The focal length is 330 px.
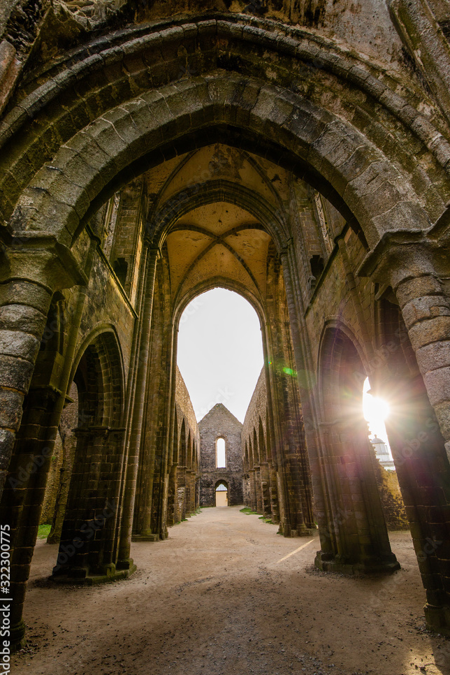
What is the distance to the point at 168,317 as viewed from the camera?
501 inches

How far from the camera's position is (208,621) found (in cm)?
338

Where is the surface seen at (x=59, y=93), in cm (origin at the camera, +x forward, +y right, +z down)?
(299, -150, -222)

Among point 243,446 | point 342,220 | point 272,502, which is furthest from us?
point 243,446

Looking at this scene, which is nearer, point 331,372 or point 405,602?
point 405,602

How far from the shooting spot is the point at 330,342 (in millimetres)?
6249

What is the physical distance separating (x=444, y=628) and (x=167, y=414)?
8939mm

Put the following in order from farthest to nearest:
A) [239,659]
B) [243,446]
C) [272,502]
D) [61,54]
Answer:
1. [243,446]
2. [272,502]
3. [61,54]
4. [239,659]

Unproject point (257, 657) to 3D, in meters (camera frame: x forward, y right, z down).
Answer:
(2.63, 0.26, 2.59)

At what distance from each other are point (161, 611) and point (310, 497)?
6971mm

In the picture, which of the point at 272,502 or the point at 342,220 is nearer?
the point at 342,220

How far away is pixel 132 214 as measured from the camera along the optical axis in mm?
7634

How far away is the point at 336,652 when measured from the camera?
2.67m

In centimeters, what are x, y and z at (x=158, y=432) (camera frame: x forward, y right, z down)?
(1037, -211, 303)

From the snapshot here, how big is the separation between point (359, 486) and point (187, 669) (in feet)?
12.7

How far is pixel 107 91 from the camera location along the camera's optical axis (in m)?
3.32

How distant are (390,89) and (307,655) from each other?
4.89 metres

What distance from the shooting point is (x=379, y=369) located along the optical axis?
416cm

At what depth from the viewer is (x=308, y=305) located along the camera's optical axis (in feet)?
23.6

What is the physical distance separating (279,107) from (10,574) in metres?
5.31

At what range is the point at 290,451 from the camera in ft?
33.8

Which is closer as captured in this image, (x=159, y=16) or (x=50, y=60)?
(x=50, y=60)

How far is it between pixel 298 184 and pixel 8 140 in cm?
672
